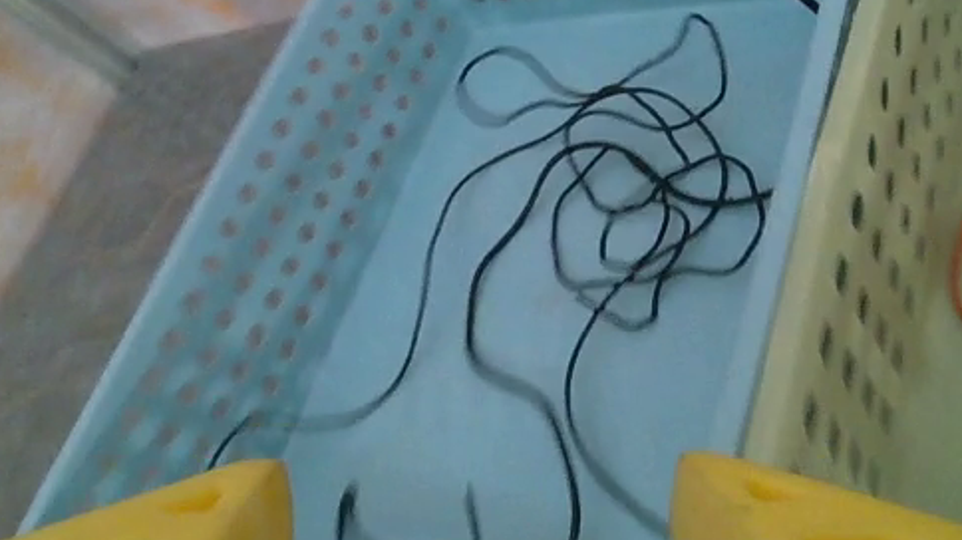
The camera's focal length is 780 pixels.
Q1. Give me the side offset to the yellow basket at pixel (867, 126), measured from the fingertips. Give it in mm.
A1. 83 mm right

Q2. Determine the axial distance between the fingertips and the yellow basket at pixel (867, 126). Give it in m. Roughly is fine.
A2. 0.09 m

